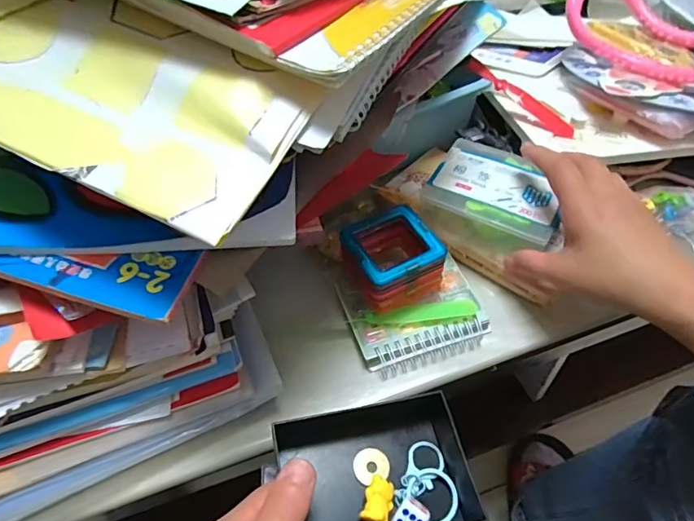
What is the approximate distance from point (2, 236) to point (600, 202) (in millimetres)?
375

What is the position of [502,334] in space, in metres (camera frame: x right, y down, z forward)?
(0.128, 0.061, 0.391)

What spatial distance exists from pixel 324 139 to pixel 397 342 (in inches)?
7.39

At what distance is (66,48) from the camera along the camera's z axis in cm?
25.6

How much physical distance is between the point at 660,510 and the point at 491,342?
0.542 ft

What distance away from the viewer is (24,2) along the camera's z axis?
26.6 cm

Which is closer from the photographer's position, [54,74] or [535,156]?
[54,74]

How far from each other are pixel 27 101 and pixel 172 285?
116 mm

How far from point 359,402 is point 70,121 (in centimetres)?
25.8

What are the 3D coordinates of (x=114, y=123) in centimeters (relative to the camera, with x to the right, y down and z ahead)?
(-11.5, -6.8, 23.7)

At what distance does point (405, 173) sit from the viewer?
488 mm

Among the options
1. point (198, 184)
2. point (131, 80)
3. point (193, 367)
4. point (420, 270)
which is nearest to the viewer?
point (198, 184)

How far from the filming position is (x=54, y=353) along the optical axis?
28.1 cm

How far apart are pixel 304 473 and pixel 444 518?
91 millimetres

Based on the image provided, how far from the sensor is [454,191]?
40.3 centimetres

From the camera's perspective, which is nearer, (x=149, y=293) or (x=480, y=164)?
(x=149, y=293)

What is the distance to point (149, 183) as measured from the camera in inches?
8.69

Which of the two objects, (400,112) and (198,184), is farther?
(400,112)

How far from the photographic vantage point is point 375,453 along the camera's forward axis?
0.286m

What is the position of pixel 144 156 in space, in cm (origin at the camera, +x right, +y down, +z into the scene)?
(-9.6, -4.9, 22.7)

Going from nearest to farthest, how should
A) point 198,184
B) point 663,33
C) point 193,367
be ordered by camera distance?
point 198,184
point 193,367
point 663,33

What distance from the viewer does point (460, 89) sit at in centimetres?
46.7

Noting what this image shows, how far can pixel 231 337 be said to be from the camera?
13.66 inches
